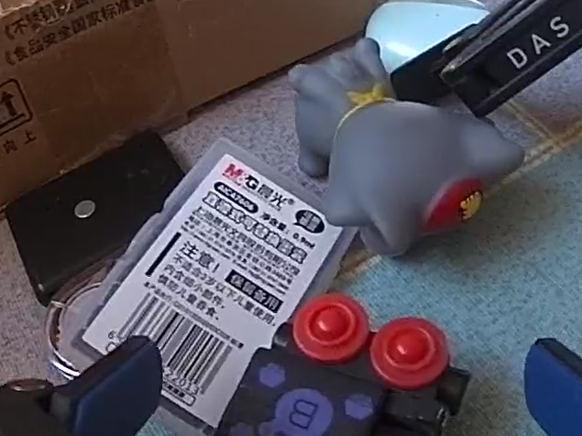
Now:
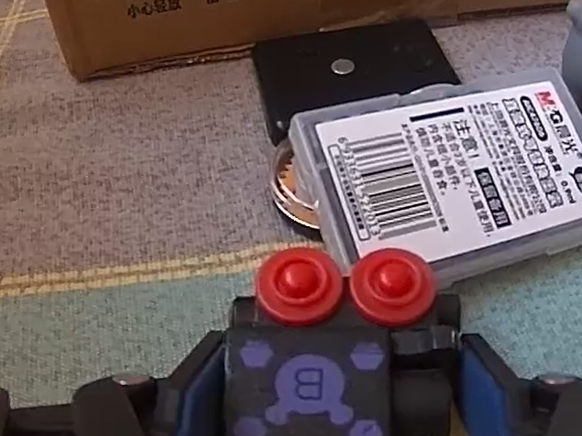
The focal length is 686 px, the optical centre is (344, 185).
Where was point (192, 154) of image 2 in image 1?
out of view
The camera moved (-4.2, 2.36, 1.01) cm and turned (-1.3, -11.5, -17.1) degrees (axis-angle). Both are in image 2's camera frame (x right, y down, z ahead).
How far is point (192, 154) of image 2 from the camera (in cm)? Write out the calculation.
Match in image 1: out of view, so can't triangulate
Depth by eye ≈ 21.8 cm
